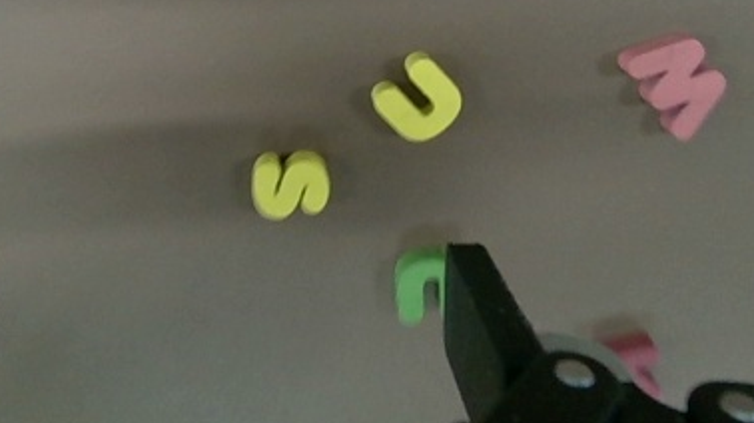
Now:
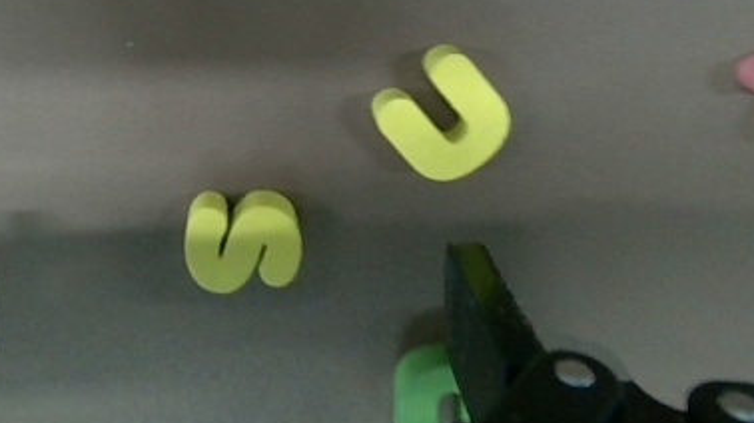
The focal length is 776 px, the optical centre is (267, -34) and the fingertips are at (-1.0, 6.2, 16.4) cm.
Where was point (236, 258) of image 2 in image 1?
[287, 195]
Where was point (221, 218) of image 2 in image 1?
[276, 170]
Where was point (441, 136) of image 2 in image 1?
[418, 112]
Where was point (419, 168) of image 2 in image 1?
[404, 133]
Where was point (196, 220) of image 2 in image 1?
[259, 172]
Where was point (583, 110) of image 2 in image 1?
[512, 90]
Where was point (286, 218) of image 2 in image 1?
[319, 169]
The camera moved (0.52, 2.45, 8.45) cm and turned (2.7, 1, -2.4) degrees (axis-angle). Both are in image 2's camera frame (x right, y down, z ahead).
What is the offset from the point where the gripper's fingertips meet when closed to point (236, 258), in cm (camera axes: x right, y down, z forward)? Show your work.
Same point in image 1: (287, 195)
Lens distortion: small
With the camera's turn undone = (287, 195) rotated by (-2.7, -1, 2.4) degrees = (263, 236)
Shift in x = 263 - 236 = 27 px
Pixels from centre = 263 - 267 = -4 px
Depth = (focal length * move right - pixels from centre * move ahead) / shift = (776 * 0.52 - (-4) * 8.45) / 27 = (403.52 - (-33.8)) / 27 = 437.32 / 27 = 16.2 cm
Right of the camera = (x - centre x) * depth / focal length = (236 - 267) * 16.2 / 776 = -0.6 cm
Down from the camera = (y - centre y) * depth / focal length = (258 - (-34)) * 16.2 / 776 = 6.1 cm
Offset = (right, down, depth) - fingertips = (-0.6, 6.1, 16.2) - (-1.0, 6.2, 16.4) = (0.4, -0.1, -0.2) cm
Is that point where the fingertips would close? yes
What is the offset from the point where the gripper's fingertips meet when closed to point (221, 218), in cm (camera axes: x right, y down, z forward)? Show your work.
Same point in image 1: (276, 170)
Lens distortion: small
With the camera's turn undone = (276, 170) rotated by (-2.7, -1, 2.4) degrees = (253, 210)
Shift in x = 253 - 221 = 32 px
Pixels from centre = 253 - 267 = -14 px
Depth = (focal length * move right - pixels from centre * move ahead) / shift = (776 * 0.52 - (-14) * 8.45) / 32 = (403.52 - (-118.3)) / 32 = 521.82 / 32 = 16.3 cm
Right of the camera = (x - centre x) * depth / focal length = (221 - 267) * 16.3 / 776 = -1.0 cm
Down from the camera = (y - centre y) * depth / focal length = (218 - (-34)) * 16.3 / 776 = 5.3 cm
Offset = (right, down, depth) - fingertips = (-1.0, 5.3, 16.3) - (-1.0, 6.2, 16.4) = (0.0, -0.9, -0.1) cm
Is that point where the fingertips would close? yes
